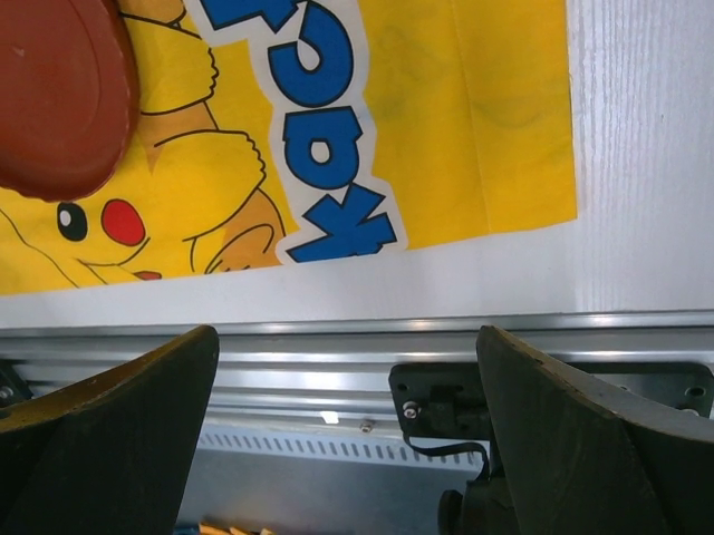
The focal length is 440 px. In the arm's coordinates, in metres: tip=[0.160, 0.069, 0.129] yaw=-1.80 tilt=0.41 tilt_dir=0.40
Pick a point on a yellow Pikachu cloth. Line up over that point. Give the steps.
Yellow Pikachu cloth: at (318, 128)
Where the gripper would land: (400, 202)
Offset right in the image ≈ -0.046 m
Offset up in the image ≈ 0.039 m
Image right, in the arm's axes = (cos(yaw), sin(yaw)) = (cos(-1.80), sin(-1.80)) = (-0.227, -0.974)
Image up, in the arm's axes = (-sin(yaw), cos(yaw)) = (0.974, -0.227)
Move = offset right × image right + offset up × image up = -0.046 × (-0.227, -0.974) + 0.039 × (0.974, -0.227) = (0.048, 0.036) m
New position = tip + move = (0.160, 0.069) + (0.048, 0.036) = (0.208, 0.105) m
Distance to move = √(0.048² + 0.036²) = 0.060 m
Already lined up (within 0.02 m)? 0.060 ≥ 0.02, so no
